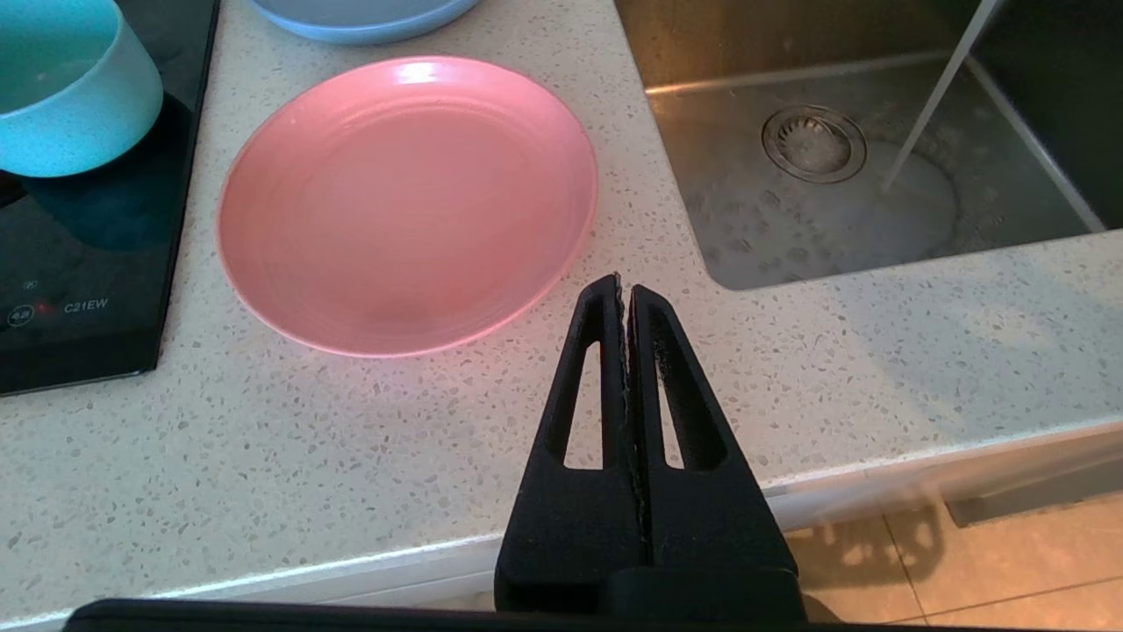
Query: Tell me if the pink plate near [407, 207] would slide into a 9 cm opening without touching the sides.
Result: no
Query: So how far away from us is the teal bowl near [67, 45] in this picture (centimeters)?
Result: 37.5
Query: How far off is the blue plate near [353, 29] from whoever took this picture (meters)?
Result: 0.381
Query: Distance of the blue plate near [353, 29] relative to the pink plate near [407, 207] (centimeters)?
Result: 14.1
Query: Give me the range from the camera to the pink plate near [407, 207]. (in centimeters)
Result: 34.4
